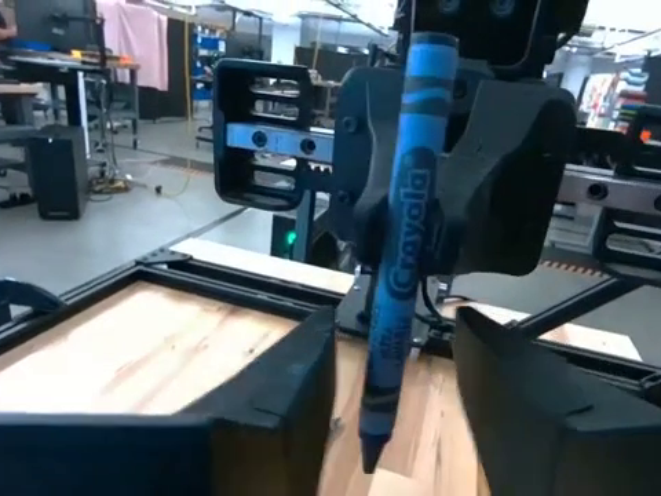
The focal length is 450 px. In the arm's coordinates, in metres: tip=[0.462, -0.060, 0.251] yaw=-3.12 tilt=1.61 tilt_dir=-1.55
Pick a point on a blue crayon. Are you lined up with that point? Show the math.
Blue crayon: pixel (431, 66)
Where the gripper would land if lowered vertically: (400, 329)
Gap right in the image ≈ -0.005 m, ignoring height (the point only appears right of the landing spot because of the viewpoint)
Gap up in the image ≈ -0.014 m, ignoring height (the point only appears above the landing spot because of the viewpoint)
Image right, in the arm's axes = (cos(yaw), sin(yaw)) = (cos(-3.12), sin(-3.12)) = (-1.000, -0.022)
Image up, in the arm's axes = (-sin(yaw), cos(yaw)) = (0.022, -1.000)
Move = gap right * image right + gap up * image up = -0.005 * (-1.000, -0.022) + (-0.014) * (0.022, -1.000) = (0.005, 0.014) m
Goal = tip + move = (0.462, -0.060) + (0.005, 0.014) = (0.467, -0.046) m
Length of the move = sqrt(0.005^2 + 0.014^2) = 0.015 m
Lined up (within 0.02 m)? 0.015 < 0.02, so yes
